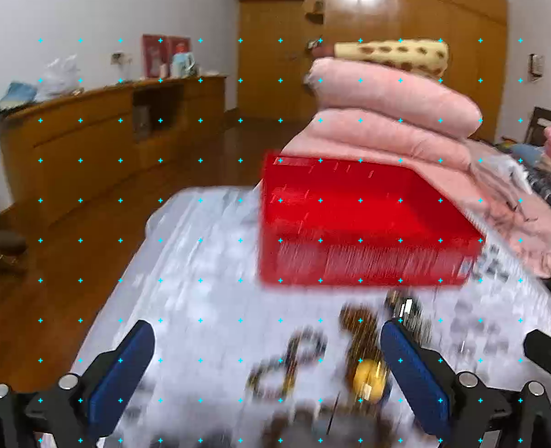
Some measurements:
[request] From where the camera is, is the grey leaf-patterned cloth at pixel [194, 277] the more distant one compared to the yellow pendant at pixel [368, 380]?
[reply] Yep.
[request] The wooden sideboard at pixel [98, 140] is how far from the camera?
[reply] 1.311 m.
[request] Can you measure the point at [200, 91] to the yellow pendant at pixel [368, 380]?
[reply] 2.491 m.
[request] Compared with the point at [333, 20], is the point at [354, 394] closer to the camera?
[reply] Yep.
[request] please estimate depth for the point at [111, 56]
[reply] 1.605 m.
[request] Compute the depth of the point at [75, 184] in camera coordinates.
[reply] 1.221 m.
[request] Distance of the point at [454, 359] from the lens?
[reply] 0.191 m.
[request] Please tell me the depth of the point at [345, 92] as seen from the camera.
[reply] 0.877 m.
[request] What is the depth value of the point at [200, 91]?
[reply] 2.193 m.
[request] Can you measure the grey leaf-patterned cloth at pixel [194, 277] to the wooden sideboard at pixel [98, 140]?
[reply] 1.487 m.
